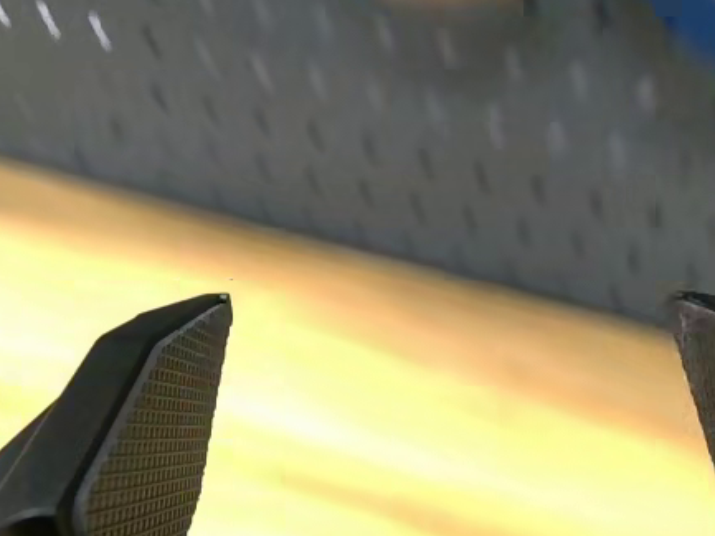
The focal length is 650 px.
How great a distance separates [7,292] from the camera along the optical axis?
25.7 cm

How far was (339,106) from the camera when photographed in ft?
0.806

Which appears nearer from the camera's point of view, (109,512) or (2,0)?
(109,512)

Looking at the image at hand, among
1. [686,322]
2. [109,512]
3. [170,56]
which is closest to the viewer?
[109,512]

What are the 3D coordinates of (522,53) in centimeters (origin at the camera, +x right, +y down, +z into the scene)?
(5.3, -6.9, 20.6)

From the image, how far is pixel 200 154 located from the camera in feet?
0.935

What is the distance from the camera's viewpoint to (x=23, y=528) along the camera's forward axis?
2.28 inches

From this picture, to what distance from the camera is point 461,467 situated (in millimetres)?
222

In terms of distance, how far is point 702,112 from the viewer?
20.1 cm

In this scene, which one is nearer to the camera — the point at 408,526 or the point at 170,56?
the point at 408,526

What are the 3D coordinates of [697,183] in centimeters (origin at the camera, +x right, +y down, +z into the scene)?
(11.9, -2.9, 22.1)

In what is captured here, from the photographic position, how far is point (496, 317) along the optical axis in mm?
271

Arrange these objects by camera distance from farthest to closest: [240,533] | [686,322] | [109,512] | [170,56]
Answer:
[170,56]
[240,533]
[686,322]
[109,512]

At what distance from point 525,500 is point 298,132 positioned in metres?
0.161

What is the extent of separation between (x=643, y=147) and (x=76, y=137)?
0.240 metres

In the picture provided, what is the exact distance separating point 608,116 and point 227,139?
151 millimetres

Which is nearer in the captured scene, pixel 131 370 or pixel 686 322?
pixel 131 370

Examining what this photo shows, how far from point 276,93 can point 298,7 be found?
0.038m

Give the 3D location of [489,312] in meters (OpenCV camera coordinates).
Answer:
(0.056, 0.019, 0.272)

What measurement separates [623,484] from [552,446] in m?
0.027

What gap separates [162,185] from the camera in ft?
1.001

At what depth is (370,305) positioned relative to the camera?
0.880 feet

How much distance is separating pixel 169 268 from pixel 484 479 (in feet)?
0.489
